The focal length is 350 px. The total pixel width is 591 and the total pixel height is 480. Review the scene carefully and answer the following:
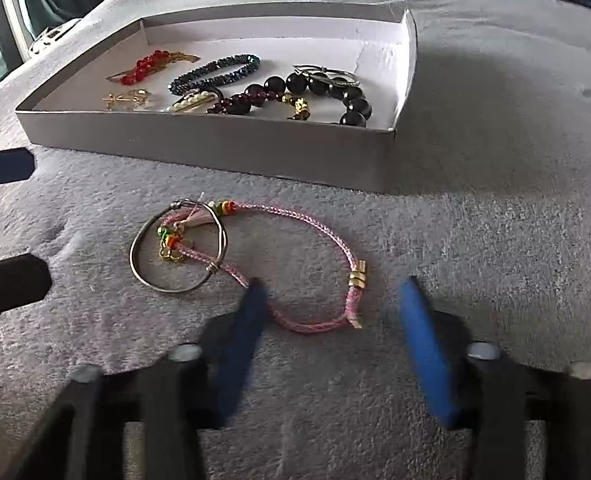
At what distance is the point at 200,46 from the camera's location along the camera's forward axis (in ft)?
0.98

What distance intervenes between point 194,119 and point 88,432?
0.14 metres

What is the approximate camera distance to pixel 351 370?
11.1 centimetres

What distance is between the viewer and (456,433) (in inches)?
3.59

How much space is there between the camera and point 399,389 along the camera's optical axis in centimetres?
10.4

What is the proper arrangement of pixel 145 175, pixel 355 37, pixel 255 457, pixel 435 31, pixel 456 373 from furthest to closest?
pixel 435 31, pixel 355 37, pixel 145 175, pixel 255 457, pixel 456 373

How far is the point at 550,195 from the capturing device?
0.14m

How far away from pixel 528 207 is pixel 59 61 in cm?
55.7

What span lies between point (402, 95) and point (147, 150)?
0.15 metres

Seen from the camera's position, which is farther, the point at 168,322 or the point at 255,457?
the point at 168,322

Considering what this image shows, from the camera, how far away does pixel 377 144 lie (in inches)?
5.32

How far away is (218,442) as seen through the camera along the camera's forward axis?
9.9 cm

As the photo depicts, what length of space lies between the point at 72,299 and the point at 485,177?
0.702 ft

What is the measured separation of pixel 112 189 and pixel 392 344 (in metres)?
0.17

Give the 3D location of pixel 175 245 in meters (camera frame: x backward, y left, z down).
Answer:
(-0.141, 0.051, 0.003)

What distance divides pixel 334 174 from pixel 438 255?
6.0cm

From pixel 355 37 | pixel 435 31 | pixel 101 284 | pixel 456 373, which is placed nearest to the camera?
pixel 456 373

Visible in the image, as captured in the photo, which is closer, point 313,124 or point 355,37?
point 313,124

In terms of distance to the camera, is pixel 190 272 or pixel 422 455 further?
pixel 190 272

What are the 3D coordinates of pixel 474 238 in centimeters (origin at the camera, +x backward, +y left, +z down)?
(-13.7, -7.8, 0.1)

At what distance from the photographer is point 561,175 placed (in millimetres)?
153

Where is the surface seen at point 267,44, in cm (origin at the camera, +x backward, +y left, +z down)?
(-27.9, 3.0, -17.8)

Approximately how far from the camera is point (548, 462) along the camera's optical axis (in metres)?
0.05
